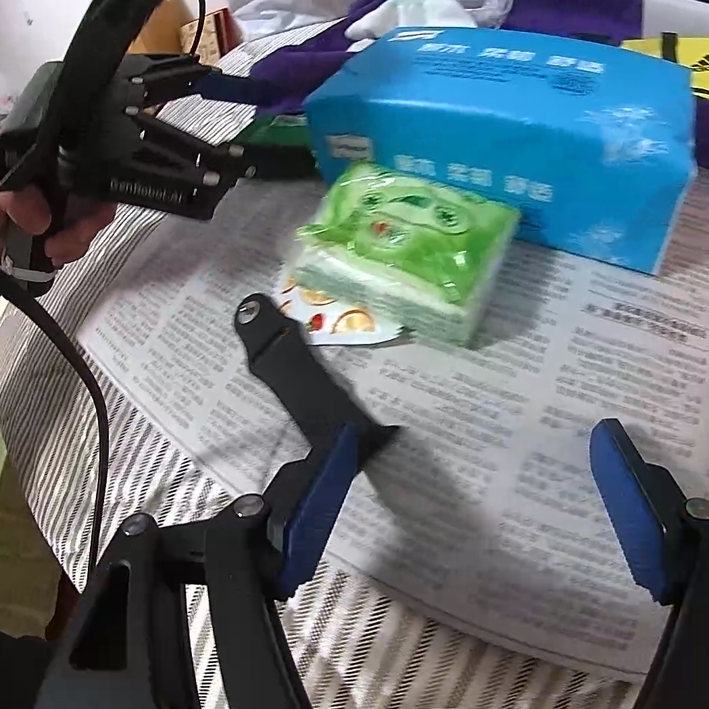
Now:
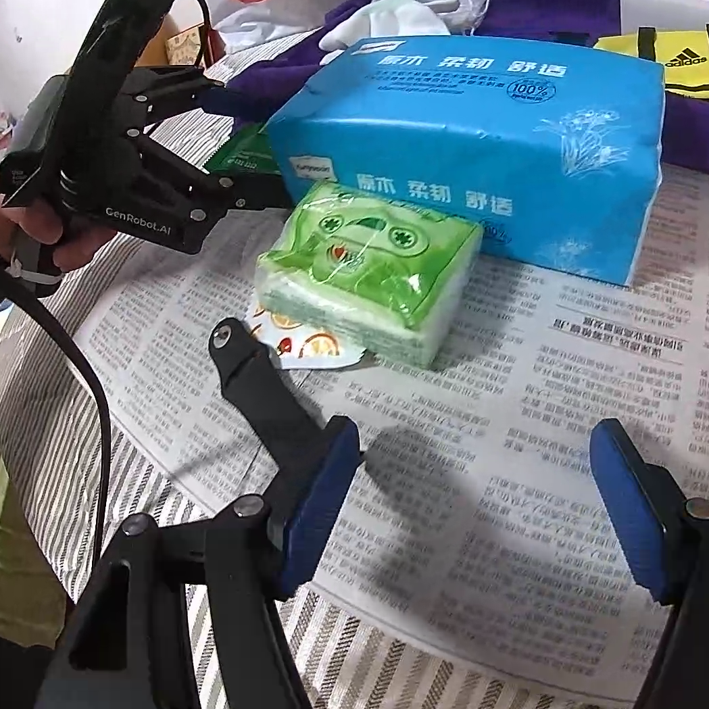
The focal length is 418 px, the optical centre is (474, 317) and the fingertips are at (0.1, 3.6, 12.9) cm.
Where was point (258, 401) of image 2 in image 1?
[286, 378]
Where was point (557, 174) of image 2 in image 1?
[596, 163]
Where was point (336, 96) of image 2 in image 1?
[377, 79]
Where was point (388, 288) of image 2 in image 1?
[433, 264]
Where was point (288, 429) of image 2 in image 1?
[314, 410]
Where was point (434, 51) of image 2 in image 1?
[474, 41]
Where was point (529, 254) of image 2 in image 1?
[562, 241]
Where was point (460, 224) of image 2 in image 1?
[500, 207]
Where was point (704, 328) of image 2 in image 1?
out of view
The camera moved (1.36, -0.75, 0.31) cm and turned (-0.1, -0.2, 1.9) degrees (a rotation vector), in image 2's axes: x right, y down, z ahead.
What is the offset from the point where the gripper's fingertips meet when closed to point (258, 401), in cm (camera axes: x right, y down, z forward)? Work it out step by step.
Match in image 1: (286, 378)
Lens distortion: too large to triangulate
Depth ≈ 13.9 cm
Right of the camera ≈ -8.0 cm
Down from the camera ≈ 3.1 cm
Offset = (right, down, depth) - fingertips = (-8.0, 3.1, 13.9) - (0.1, 3.6, 12.9) = (-8.1, -0.5, 1.0) cm
Is that point where the fingertips would close? no
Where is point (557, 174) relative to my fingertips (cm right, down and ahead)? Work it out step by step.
Match in image 1: (596, 163)
Lens distortion: too large to triangulate
Depth ≈ 12.3 cm
Right of the camera ≈ 2.6 cm
Down from the camera ≈ -4.5 cm
Offset = (right, down, depth) - fingertips = (2.6, -4.5, 12.3) - (0.1, 3.6, 12.9) = (2.5, -8.1, -0.6) cm
Is that point where the fingertips would close? no
